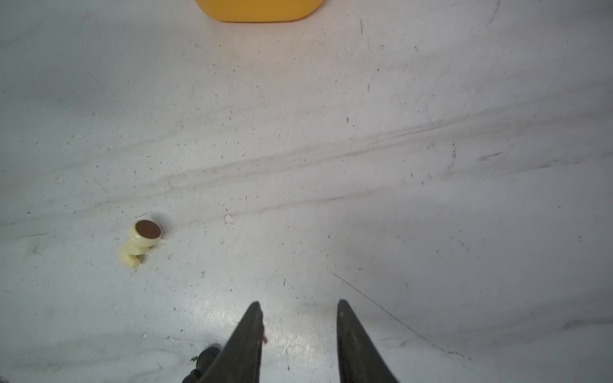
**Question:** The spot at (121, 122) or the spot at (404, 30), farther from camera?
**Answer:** spot at (121, 122)

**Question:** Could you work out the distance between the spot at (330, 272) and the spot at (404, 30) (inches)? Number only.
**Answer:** 8.0

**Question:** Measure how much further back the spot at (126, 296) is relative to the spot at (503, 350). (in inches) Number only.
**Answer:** 2.1

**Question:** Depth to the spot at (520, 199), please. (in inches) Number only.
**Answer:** 5.9

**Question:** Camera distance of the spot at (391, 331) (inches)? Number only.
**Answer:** 5.8

